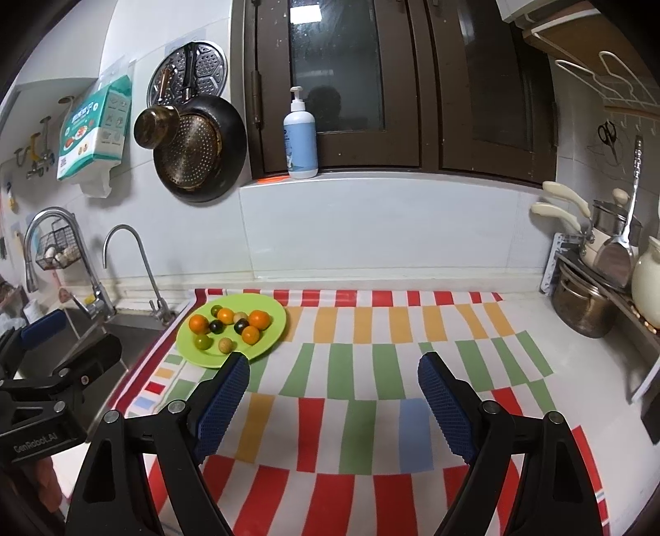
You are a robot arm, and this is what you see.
Input: From where the camera stands, is the spot at (459, 464) or the spot at (453, 289) closer?
Output: the spot at (459, 464)
Input: I need to know if the spot at (253, 268) is closer than 30 cm to the camera.
Output: no
Input: Check: the spot at (523, 409) nearer than 10 cm to camera?
Output: no
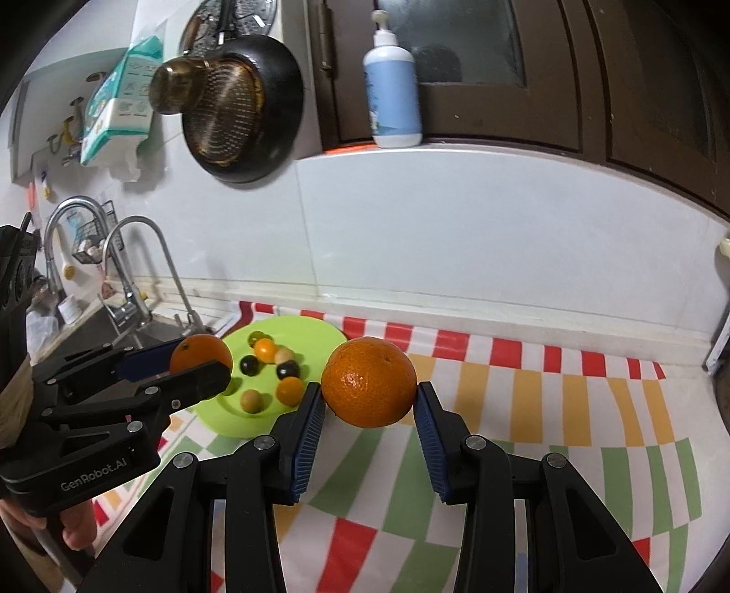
Input: From where the camera stands, is the spot at (423, 205) or the spot at (159, 300) closer?
Output: the spot at (423, 205)
Input: I need to know if the spot at (273, 470) is closer than 20 cm to the camera.
Output: yes
Input: Check: the spot at (357, 127) nearer than 70 cm to camera?
Output: yes
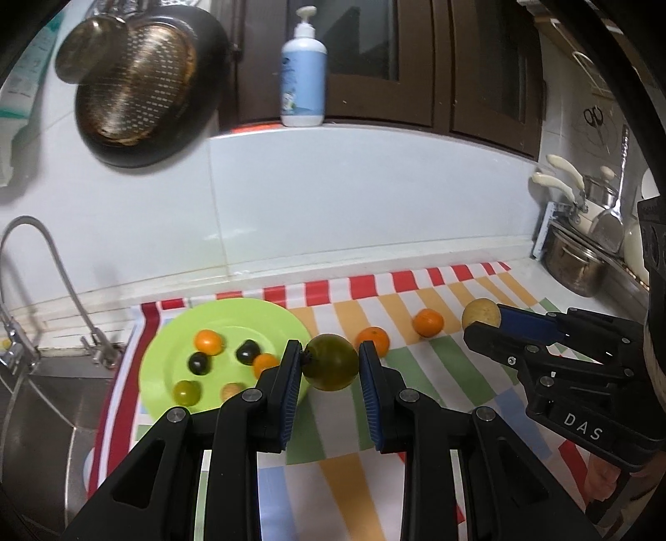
Input: I need to know if the spot at (180, 248) is closer than 71 cm to the camera.
Output: yes
Input: Check: the spot at (467, 286) nearer than 30 cm to camera?
Output: no
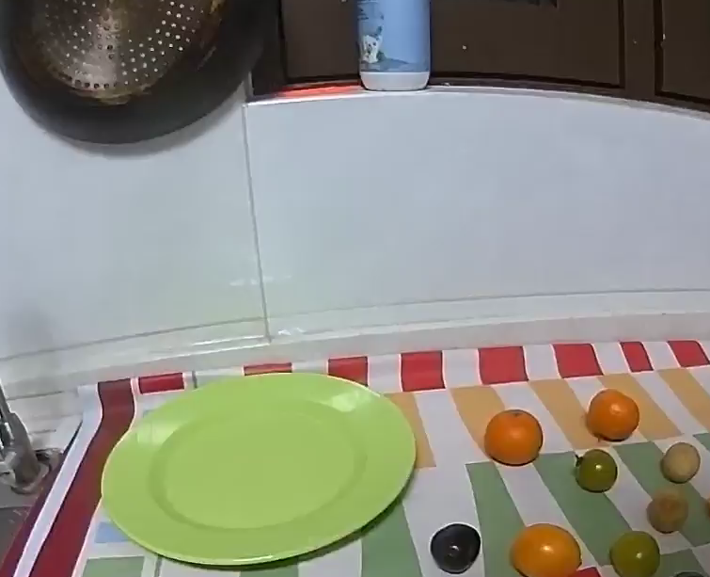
Input: I need to know if the spot at (383, 137) is closer than 25 cm to the camera.
Output: no
Input: Check: the spot at (372, 488) nearer than 60 cm to camera?
Output: yes
